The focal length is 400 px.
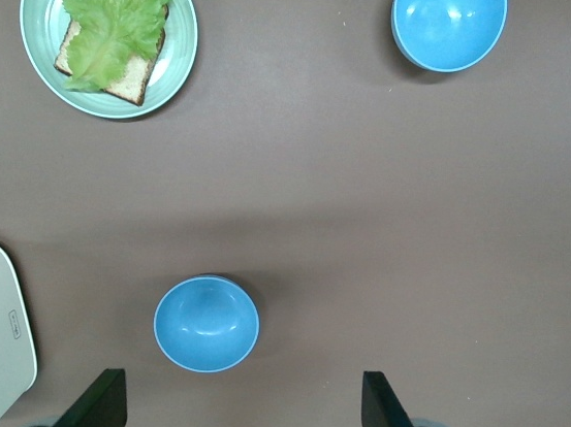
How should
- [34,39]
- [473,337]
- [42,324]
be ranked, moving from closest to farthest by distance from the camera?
1. [34,39]
2. [42,324]
3. [473,337]

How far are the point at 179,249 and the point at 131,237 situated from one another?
0.213 feet

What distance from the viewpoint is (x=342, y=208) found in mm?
549

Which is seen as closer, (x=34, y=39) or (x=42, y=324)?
(x=34, y=39)

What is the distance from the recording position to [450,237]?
57.2 centimetres

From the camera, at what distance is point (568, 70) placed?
54.4 cm

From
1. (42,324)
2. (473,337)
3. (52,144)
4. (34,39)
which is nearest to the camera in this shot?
(34,39)

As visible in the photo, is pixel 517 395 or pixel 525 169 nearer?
pixel 525 169

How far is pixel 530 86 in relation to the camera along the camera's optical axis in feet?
1.78

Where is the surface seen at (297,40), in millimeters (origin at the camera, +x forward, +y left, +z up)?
(504, -15, 214)

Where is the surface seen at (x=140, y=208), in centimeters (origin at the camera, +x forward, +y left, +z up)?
(52.4, 19.2, 0.6)

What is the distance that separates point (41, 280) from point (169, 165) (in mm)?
239

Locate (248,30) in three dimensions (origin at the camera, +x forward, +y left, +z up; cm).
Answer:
(49.6, 4.6, 22.5)

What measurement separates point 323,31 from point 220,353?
1.446 ft

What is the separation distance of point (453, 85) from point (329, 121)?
169mm

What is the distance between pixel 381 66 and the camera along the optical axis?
51.9 cm

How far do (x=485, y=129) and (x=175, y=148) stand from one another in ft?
1.35

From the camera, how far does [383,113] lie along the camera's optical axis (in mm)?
531

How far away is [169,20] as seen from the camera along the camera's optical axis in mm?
478

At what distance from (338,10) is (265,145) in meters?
0.19

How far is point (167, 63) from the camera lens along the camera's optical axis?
48.7 centimetres

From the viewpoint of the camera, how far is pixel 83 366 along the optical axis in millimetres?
557

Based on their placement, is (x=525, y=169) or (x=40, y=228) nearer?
(x=40, y=228)
